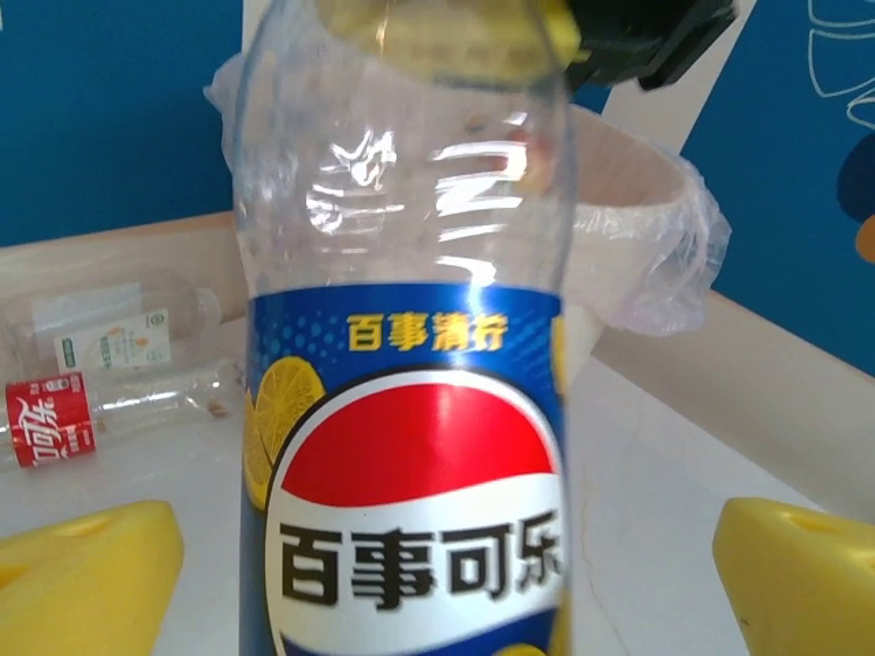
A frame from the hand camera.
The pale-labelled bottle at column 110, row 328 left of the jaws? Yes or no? Yes
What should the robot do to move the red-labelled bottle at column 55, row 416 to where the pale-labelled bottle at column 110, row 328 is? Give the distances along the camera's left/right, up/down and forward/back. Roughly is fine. 0 mm to the right; 61 mm up; 62 mm forward
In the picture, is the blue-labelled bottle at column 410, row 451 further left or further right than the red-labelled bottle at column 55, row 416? Right
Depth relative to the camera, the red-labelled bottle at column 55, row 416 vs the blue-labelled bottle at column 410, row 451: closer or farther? Farther
